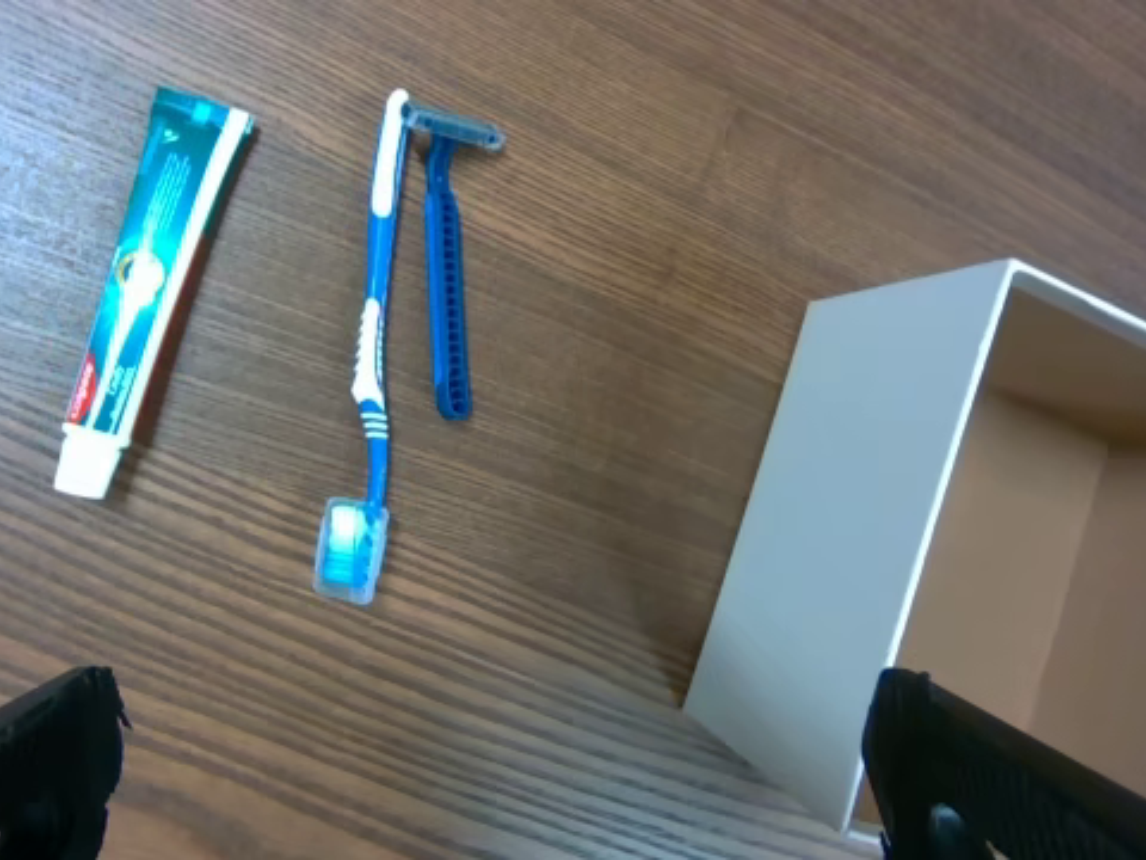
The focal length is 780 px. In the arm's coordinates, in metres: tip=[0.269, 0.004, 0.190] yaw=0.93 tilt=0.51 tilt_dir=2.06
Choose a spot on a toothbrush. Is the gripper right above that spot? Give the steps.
Toothbrush: at (356, 521)
Where the gripper would land: (372, 524)
Error right in the image ≈ -0.006 m
Error up in the image ≈ 0.001 m
Image right, in the arm's axes = (cos(yaw), sin(yaw)) = (cos(0.93), sin(0.93)) = (0.598, 0.802)
Image up, in the arm's axes = (-sin(yaw), cos(yaw)) = (-0.802, 0.598)
Move = error right × image right + error up × image up = -0.006 × (0.598, 0.802) + 0.001 × (-0.802, 0.598) = (-0.004, -0.004) m
Target = tip + move = (0.269, 0.004) + (-0.004, -0.004) = (0.265, 0.000) m
Distance to move = √((-0.004)² + (-0.004)²) = 0.006 m
Lined up (within 0.02 m)? 0.006 < 0.02, so yes
